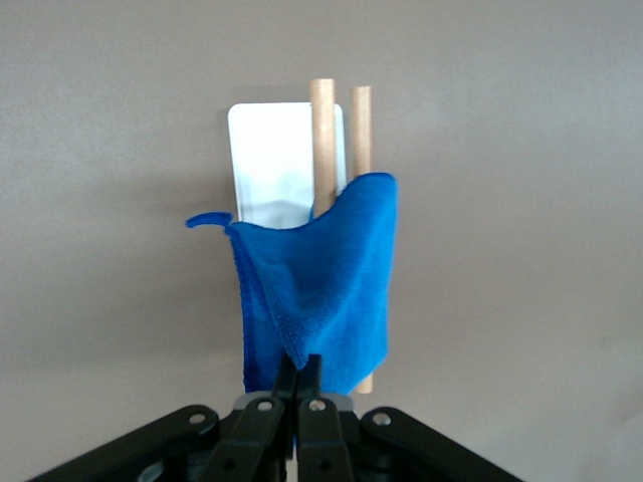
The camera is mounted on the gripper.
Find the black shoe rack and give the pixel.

Not in frame.

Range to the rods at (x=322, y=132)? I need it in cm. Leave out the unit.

23.6

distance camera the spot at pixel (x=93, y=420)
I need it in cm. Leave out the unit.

34.7

